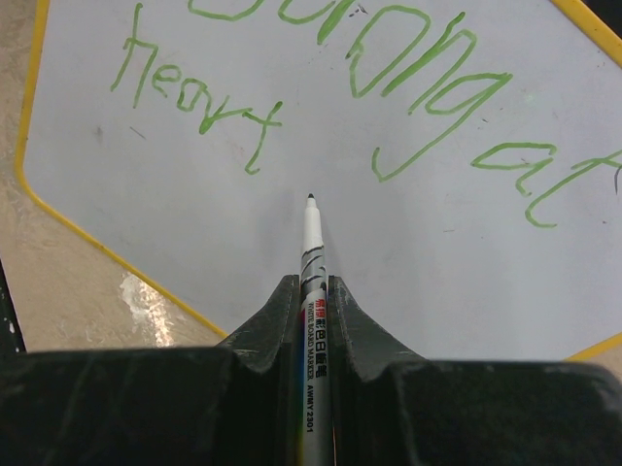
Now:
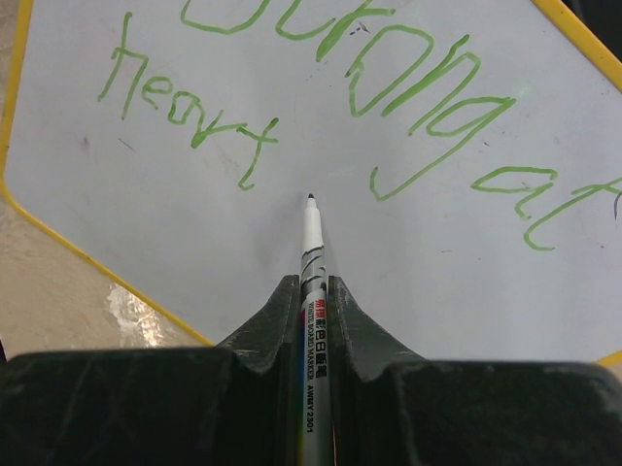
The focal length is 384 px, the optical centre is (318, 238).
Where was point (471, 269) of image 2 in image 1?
[474, 248]
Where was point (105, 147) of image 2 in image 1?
[117, 135]
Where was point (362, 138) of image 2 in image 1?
[363, 118]
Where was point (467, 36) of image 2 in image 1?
[463, 13]
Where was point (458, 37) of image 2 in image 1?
[454, 15]
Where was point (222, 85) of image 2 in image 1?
[227, 71]
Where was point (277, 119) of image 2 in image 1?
[281, 103]
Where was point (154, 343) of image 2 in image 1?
[164, 330]
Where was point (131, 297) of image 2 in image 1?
[143, 285]
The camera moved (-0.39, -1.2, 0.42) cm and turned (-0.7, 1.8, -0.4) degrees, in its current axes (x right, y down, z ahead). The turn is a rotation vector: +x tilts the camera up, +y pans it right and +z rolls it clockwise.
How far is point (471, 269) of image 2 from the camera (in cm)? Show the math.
In image 1: (474, 248)
Lens distortion: small
Corrected for the turn = (474, 248) rotated by (0.7, -1.8, 0.4) degrees = (460, 244)
Parallax in y = 244 − 269 = -25 px
Pixels from centre = 244 − 238 = 6 px
Depth = (focal length × move down − pixels from centre × move ahead) ÷ parallax = (384 × (-1.2) − 6 × 0.42) ÷ (-25) = (-460.8 − 2.52) ÷ (-25) = -463.32 ÷ (-25) = 18.5 cm
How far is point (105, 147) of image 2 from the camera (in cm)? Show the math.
In image 1: (117, 135)
Lens distortion: small
Corrected for the turn = (117, 135) rotated by (0.7, -1.8, 0.4) degrees = (101, 127)
Parallax in y = 127 − 147 = -20 px
Pixels from centre = 127 − 238 = -111 px
Depth = (focal length × move down − pixels from centre × move ahead) ÷ parallax = (384 × (-1.2) − (-111) × 0.42) ÷ (-20) = (-460.8 − (-46.62)) ÷ (-20) = -414.18 ÷ (-20) = 20.7 cm
